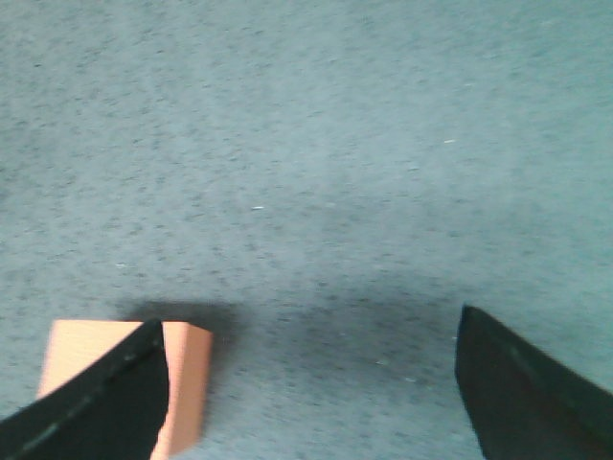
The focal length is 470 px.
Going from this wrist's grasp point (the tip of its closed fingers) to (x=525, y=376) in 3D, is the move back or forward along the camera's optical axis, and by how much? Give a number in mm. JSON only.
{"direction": "back", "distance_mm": 34}

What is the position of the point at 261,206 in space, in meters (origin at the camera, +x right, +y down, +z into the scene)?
(-0.032, -0.009, 0.306)

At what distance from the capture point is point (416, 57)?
35.2 centimetres

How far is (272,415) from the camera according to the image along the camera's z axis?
0.261 meters

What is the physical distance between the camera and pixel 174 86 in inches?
13.27

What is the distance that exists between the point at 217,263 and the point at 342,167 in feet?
0.342

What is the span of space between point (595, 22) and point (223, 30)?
0.287 m

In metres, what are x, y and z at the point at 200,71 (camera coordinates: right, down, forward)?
(-0.080, -0.108, 0.342)

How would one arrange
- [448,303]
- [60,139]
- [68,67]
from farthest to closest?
[68,67] > [60,139] > [448,303]

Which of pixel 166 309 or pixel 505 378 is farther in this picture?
pixel 166 309

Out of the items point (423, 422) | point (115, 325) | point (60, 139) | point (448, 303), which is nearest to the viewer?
point (115, 325)

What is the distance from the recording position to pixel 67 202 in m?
0.303

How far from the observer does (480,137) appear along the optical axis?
0.329 metres

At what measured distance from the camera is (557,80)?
1.139 feet

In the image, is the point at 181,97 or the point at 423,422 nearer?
the point at 423,422

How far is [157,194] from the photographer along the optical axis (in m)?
0.307

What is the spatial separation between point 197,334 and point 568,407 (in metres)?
0.195

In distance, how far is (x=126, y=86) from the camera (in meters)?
0.336

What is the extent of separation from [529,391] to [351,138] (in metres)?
0.259

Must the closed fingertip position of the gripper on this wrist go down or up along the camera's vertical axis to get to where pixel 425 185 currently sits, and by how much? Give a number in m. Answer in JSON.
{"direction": "up", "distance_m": 0.055}

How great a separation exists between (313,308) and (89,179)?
16.9 cm

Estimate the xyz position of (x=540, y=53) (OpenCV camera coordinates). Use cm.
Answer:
(17.3, -12.5, 35.6)

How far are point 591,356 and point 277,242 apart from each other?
0.651ft

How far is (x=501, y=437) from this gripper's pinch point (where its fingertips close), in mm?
45

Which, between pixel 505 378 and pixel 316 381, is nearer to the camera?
pixel 505 378

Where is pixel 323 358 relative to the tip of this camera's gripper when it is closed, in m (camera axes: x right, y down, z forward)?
(0.007, 0.049, 0.156)

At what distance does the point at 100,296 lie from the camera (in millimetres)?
282
